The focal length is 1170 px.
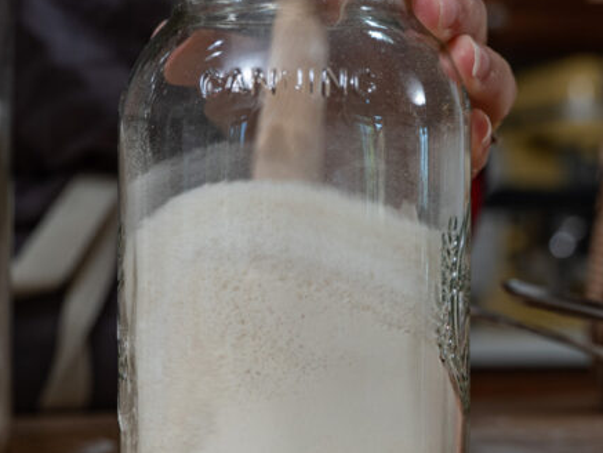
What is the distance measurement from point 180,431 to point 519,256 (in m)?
2.30

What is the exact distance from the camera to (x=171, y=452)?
421 mm

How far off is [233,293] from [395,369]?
6 cm

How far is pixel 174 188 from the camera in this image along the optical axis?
432 millimetres

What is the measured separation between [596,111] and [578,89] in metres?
0.07

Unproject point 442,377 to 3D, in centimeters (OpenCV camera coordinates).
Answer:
(5, 6, 43)

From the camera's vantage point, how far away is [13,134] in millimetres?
923

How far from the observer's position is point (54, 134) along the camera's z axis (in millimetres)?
908

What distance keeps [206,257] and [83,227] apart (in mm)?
479

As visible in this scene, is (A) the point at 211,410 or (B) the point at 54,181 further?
(B) the point at 54,181

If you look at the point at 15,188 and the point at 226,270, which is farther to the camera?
the point at 15,188

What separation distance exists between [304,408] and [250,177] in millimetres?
84

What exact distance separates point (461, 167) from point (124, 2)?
0.54 metres

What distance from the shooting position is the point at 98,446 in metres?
0.72

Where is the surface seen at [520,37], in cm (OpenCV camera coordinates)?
(47, -40, 250)

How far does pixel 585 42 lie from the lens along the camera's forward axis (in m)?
2.52

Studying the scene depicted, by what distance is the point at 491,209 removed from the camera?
2.52m

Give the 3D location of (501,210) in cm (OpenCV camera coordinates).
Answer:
(44, -3, 256)

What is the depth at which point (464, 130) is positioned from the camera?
1.51 feet

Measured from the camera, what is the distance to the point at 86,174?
911 mm

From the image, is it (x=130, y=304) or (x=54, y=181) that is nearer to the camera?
(x=130, y=304)
